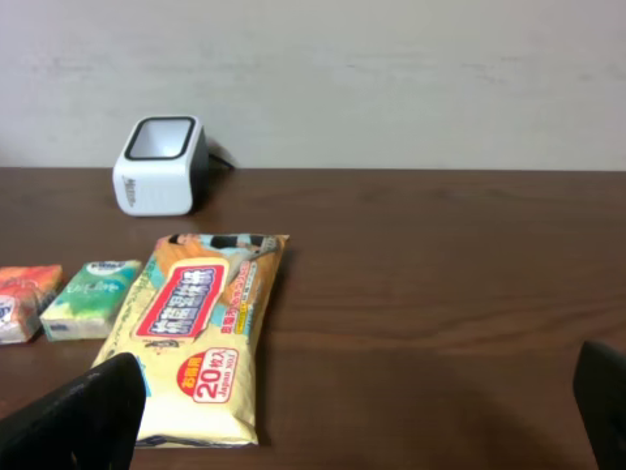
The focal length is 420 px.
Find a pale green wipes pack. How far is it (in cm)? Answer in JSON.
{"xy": [77, 319], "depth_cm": 31.2}
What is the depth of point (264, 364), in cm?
30.8
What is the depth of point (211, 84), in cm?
56.2
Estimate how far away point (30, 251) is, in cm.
43.6
